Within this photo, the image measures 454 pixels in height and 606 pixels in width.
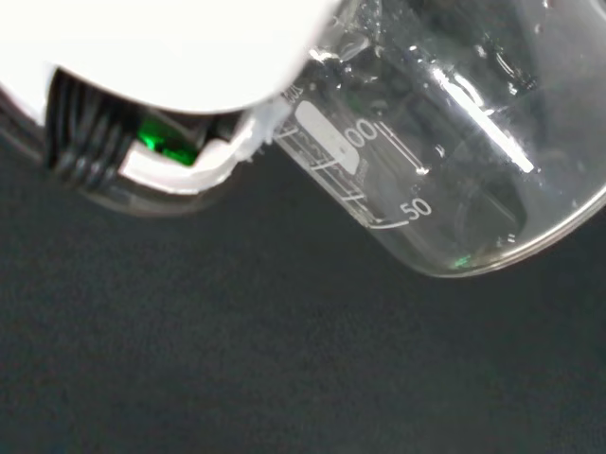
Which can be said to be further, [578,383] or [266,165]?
[578,383]

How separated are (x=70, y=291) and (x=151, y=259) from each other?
0.127 ft

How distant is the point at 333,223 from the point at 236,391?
97mm

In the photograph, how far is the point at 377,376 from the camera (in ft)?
0.99

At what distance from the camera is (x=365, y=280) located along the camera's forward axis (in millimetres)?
295

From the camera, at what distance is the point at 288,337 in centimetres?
29.0

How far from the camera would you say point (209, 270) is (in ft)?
0.92

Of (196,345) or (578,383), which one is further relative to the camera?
(578,383)

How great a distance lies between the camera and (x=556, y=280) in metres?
0.32

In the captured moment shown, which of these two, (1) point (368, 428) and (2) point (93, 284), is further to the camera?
(1) point (368, 428)

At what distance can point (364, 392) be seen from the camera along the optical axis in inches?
11.88

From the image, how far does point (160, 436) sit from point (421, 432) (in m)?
0.14

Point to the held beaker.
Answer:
(446, 141)

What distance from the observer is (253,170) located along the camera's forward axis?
0.909 feet

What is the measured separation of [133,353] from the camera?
277 millimetres

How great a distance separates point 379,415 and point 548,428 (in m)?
0.10

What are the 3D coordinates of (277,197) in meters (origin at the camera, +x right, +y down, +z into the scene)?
(-0.014, -0.015, 0.281)

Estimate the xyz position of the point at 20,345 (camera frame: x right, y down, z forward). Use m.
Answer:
(-0.130, 0.054, 0.266)
